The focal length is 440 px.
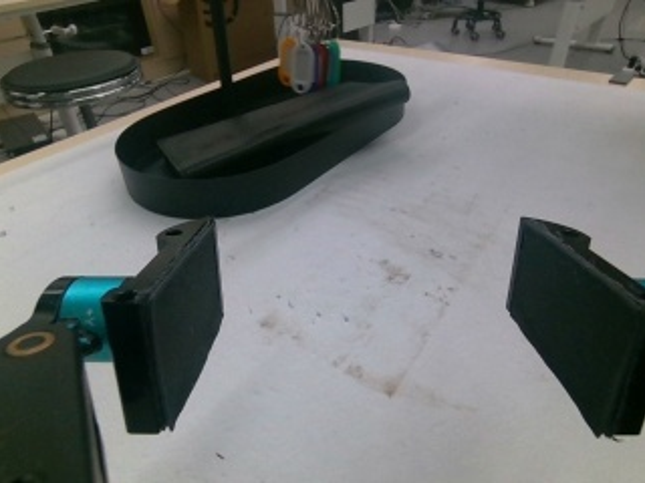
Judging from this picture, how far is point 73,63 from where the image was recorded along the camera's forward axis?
109.8 centimetres

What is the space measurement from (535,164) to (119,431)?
1.079 ft

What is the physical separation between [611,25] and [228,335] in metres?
3.657

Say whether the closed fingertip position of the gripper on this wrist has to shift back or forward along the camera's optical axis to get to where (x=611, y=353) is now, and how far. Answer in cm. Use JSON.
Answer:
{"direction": "back", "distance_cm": 4.0}

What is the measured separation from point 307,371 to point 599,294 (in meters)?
0.142

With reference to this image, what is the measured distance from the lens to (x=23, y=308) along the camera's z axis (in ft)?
0.776

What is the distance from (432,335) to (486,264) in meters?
0.065

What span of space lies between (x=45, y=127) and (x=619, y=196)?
7.411 ft

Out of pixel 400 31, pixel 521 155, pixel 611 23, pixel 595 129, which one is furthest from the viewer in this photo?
pixel 400 31

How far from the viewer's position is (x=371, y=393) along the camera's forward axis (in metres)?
0.187

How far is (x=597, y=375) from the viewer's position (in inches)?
3.04

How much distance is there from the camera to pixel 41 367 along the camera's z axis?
0.199ft

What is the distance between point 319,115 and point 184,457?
0.252 m

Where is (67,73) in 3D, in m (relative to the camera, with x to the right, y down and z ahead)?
(-0.600, -0.396, 1.027)

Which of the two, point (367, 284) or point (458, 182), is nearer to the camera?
point (367, 284)

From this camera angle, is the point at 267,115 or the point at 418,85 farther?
the point at 418,85

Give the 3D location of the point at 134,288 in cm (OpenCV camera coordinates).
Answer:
(-3.3, 0.8, 7.6)

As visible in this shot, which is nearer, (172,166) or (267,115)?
(172,166)

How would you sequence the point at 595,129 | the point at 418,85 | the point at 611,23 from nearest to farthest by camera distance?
the point at 595,129 → the point at 418,85 → the point at 611,23

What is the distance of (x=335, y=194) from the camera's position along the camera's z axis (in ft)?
1.039

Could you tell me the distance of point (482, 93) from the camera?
0.474 metres

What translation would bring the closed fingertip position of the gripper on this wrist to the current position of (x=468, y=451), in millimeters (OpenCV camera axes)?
(45, 73, 51)

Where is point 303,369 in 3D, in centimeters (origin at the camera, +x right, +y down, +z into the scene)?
(-0.9, 5.8, 19.8)

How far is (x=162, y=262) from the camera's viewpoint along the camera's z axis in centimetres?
8.6

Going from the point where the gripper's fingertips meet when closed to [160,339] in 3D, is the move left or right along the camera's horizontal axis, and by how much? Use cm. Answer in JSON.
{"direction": "left", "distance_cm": 3.9}

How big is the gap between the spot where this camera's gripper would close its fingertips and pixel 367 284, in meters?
0.129

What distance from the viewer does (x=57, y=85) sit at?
3.170 feet
